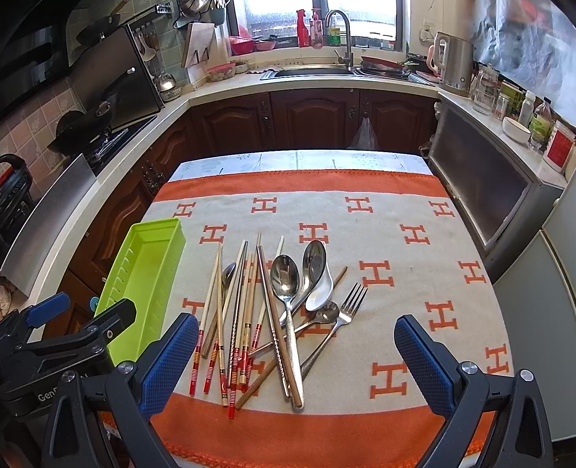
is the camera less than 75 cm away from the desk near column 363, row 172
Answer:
yes
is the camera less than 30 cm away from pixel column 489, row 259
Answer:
no
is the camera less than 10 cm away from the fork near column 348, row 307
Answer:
no
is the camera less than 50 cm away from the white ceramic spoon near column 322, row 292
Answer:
yes
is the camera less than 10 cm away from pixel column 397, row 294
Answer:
no
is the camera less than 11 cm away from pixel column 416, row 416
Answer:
no
